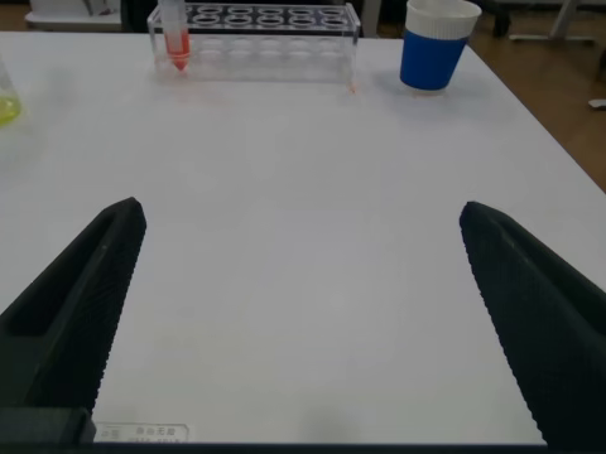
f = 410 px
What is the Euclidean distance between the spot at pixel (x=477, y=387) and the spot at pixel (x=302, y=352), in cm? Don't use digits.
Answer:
ten centimetres
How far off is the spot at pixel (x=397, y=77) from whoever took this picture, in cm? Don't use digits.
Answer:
fifty-three centimetres
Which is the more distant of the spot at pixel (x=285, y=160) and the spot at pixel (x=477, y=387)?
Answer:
the spot at pixel (x=285, y=160)
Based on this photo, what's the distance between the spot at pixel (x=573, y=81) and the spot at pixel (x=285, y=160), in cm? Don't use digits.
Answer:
two hundred fifty-five centimetres
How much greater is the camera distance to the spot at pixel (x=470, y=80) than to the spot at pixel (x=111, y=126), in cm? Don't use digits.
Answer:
thirteen centimetres
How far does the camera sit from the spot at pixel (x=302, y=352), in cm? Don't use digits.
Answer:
twenty-five centimetres
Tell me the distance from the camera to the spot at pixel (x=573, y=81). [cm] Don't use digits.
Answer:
two hundred thirty-three centimetres
